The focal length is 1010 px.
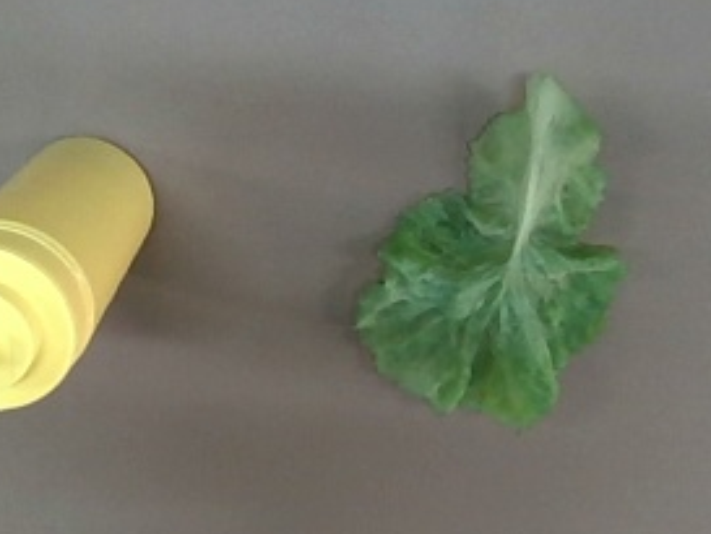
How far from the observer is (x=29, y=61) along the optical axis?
0.466 meters

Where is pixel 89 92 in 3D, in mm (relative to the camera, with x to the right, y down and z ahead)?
(-124, -81, 471)

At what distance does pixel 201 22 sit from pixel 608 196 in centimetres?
20.6

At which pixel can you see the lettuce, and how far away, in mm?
(493, 277), 483 mm

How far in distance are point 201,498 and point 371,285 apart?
0.519ft

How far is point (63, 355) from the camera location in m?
0.337

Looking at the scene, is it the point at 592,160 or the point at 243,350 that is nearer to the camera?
the point at 592,160

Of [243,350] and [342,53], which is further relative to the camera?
[243,350]

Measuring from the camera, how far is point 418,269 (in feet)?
1.583

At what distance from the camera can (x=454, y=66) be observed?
46.8 centimetres

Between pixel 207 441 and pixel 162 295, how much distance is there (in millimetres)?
85

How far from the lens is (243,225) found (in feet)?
1.617

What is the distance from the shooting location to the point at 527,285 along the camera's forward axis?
19.18 inches

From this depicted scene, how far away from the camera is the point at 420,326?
496mm

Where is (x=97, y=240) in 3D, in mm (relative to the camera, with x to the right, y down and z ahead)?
(-99, -10, 385)

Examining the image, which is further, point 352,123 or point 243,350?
point 243,350

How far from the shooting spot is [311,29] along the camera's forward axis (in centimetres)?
46.3

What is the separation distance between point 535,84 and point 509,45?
2.5 centimetres
